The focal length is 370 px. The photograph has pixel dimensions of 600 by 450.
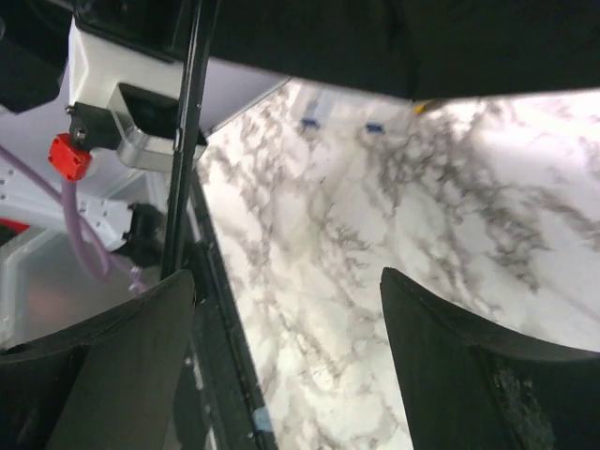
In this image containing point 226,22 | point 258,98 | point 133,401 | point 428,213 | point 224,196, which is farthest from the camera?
point 258,98

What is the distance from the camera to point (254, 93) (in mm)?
786

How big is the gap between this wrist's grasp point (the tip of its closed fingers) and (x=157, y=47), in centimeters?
12.9

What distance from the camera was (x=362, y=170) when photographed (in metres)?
0.587

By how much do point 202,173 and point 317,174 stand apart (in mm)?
256

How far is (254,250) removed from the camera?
24.25 inches

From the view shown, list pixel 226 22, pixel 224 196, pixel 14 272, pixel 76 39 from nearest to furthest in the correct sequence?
pixel 76 39 → pixel 226 22 → pixel 224 196 → pixel 14 272

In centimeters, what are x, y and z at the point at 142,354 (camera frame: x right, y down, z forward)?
(-4.3, 3.4, 9.8)

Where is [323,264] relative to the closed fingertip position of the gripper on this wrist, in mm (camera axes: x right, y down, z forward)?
(38, 37, 406)

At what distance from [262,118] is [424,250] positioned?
0.414 meters

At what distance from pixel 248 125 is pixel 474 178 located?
43.6cm

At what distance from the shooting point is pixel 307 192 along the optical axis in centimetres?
61.5

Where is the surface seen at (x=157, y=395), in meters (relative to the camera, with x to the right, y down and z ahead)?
(-0.042, 0.049, 0.106)

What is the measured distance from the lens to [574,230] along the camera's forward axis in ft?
1.432

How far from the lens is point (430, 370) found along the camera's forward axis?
89mm

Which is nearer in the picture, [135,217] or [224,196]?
[135,217]

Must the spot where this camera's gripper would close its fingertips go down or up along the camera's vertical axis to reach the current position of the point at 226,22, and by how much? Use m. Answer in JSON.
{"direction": "up", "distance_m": 0.135}

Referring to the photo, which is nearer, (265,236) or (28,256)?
(265,236)

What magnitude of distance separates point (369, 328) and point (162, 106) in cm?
39.2

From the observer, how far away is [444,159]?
537 mm

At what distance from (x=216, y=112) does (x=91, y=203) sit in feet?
1.229

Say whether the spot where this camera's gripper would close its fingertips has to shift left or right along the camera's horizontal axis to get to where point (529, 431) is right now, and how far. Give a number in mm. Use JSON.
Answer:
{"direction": "right", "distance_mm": 41}

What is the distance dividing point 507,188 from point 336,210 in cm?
24.1

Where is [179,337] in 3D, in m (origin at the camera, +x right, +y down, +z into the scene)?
(-0.042, 0.038, 0.126)

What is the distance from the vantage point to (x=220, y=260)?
63.9 cm

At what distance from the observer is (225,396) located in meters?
0.541

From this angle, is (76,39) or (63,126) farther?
(63,126)
